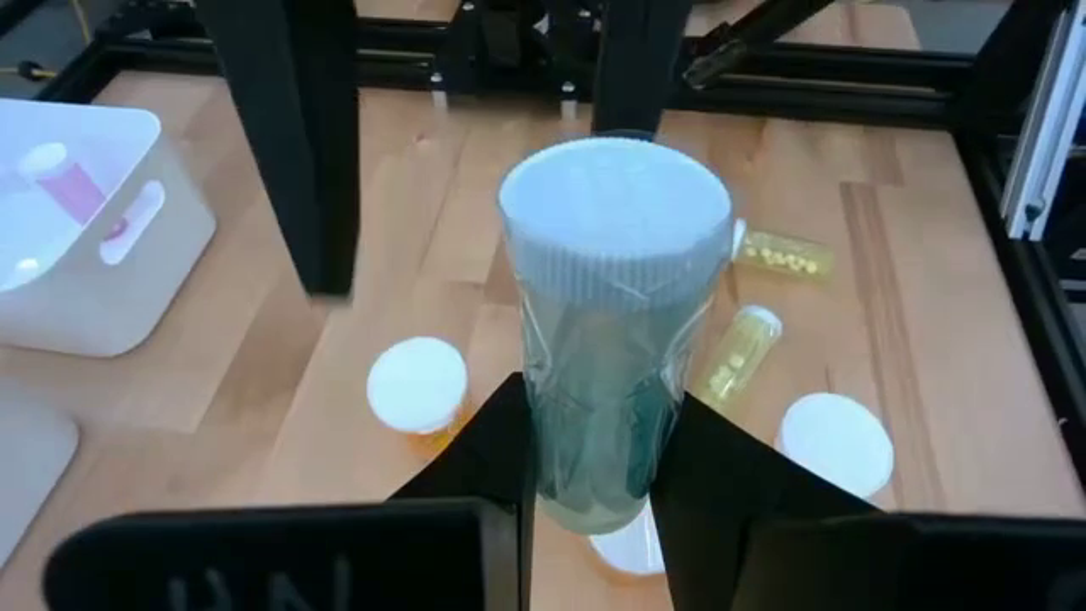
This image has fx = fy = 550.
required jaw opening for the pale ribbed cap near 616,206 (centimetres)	3
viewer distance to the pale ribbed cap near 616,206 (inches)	3
